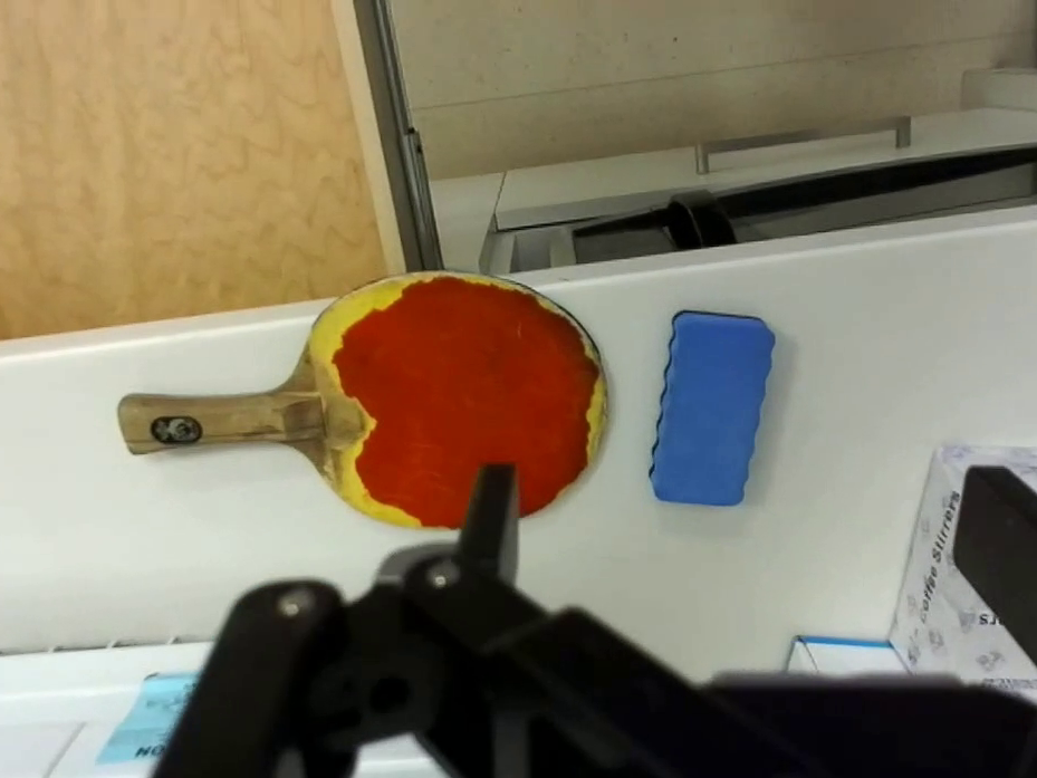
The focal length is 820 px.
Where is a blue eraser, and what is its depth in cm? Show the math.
Position in the image: (722, 344)
Endpoints: (661, 401), (759, 417)
Apparent span = √((759 - 661)² + (417 - 401)²) = 99 px
Actual span ≈ 5.5 cm
Depth = focal length × actual span / apparent span = 820 × 5.5 / 99 = 45.6 cm
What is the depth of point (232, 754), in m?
0.082
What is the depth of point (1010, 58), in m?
1.211
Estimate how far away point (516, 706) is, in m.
0.093
